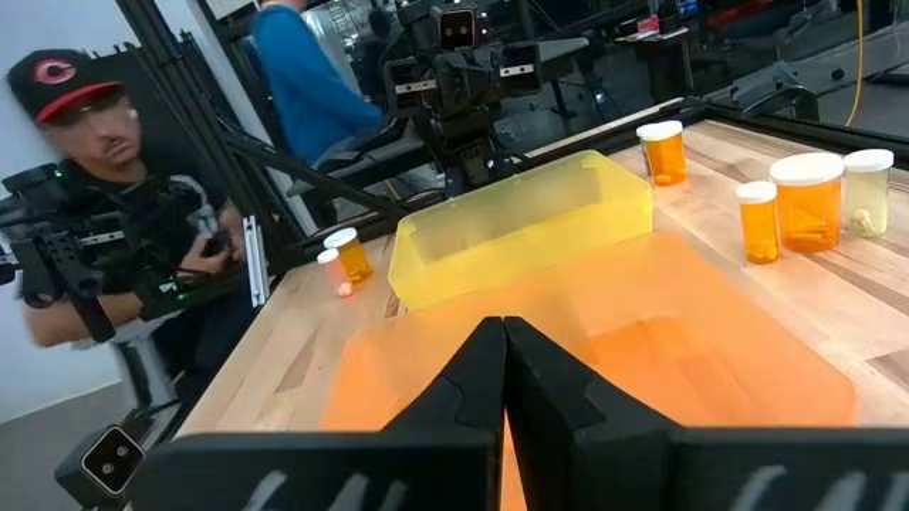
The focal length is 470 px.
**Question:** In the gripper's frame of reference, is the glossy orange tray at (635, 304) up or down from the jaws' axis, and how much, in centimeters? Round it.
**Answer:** down: 12 centimeters

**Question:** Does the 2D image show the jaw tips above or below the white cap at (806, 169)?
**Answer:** below

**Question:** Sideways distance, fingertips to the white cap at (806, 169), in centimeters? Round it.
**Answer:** right: 25 centimeters

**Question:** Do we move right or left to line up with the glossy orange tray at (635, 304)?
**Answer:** right

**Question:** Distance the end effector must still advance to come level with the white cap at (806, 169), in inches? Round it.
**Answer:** ~10 inches

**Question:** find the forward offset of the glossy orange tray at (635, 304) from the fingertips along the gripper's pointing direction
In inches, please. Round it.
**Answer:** ~10 inches

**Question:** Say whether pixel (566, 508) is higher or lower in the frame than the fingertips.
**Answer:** lower

